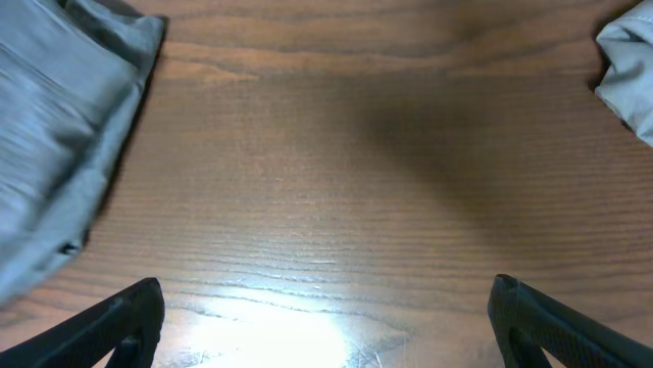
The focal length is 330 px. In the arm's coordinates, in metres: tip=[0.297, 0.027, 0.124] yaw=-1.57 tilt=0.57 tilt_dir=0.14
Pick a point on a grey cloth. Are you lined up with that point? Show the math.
Grey cloth: at (78, 50)
Spot straight below the gripper: (342, 258)
Gap right in the picture: about -0.199 m
Gap up in the picture: about 0.154 m
Picture right, in the arm's axes = (cos(yaw), sin(yaw)) = (cos(-1.57), sin(-1.57)) = (0.001, -1.000)
Picture up, in the arm's axes = (-sin(yaw), cos(yaw)) = (1.000, 0.001)
Move = gap right * picture right + gap up * picture up = -0.199 * (0.001, -1.000) + 0.154 * (1.000, 0.001) = (0.154, 0.199) m
New position = tip + move = (0.297, 0.027) + (0.154, 0.199) = (0.451, 0.226) m
Length of the move = sqrt(0.154^2 + 0.199^2) = 0.252 m
Lined up (within 0.02 m)? 0.252 >= 0.02, so no
